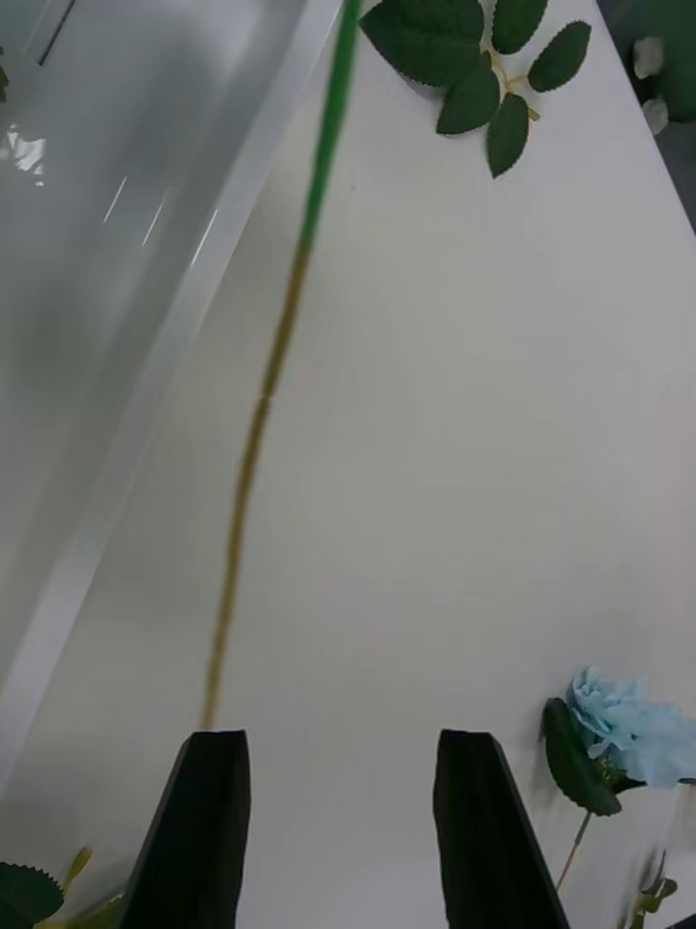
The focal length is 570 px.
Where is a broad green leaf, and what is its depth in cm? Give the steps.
Position in the image: (564, 55)
Edges: (546, 45), (577, 70)
Apparent size = sqrt((577 - 546)^2 + (70 - 45)^2) = 40 px
Physical size ≈ 2.3 cm
Distance = focal length * physical size / apparent size = 570 * 2.3 / 40 = 32.8 cm
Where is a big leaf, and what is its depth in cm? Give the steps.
Position in the image: (566, 756)
Edges: (551, 774), (586, 754)
Apparent size = sqrt((586 - 551)^2 + (774 - 754)^2) = 40 px
Physical size ≈ 3.2 cm
Distance = focal length * physical size / apparent size = 570 * 3.2 / 40 = 45.6 cm
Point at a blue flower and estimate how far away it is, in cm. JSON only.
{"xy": [631, 733], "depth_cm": 45.1}
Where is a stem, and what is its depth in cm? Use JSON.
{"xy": [579, 836], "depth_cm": 55.2}
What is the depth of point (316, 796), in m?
0.310
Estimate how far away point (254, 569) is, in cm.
26.4
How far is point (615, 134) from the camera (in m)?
0.422
